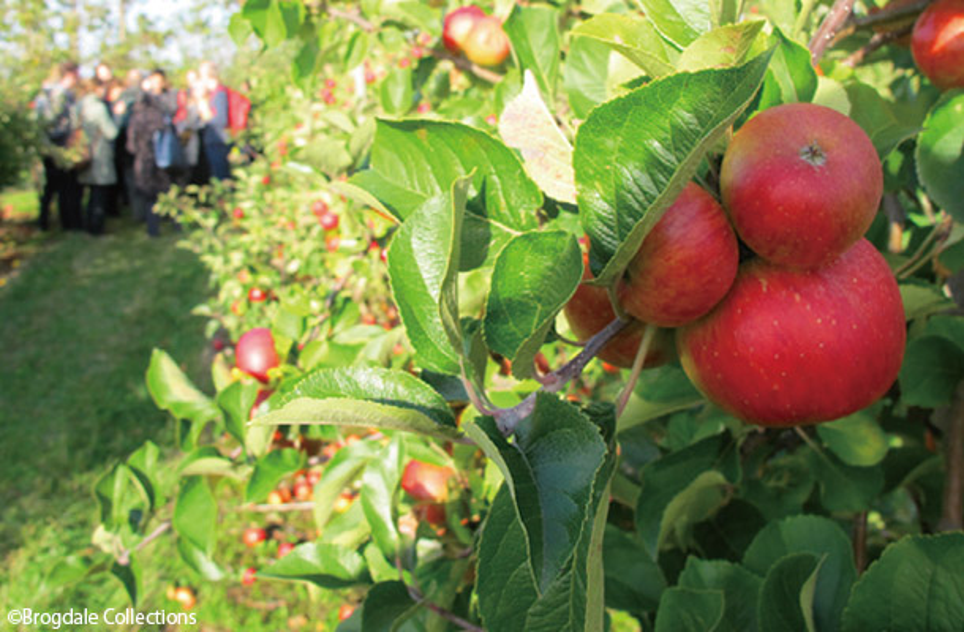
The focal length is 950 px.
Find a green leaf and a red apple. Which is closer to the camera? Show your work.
Green leaf: at (650, 154), depth ≈ 30.9 cm
Red apple: at (800, 340), depth ≈ 34.8 cm
Compare the depths: 30.9 < 34.8
Closer: green leaf
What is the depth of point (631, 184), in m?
0.314
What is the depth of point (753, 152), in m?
0.329
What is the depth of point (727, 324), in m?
0.353
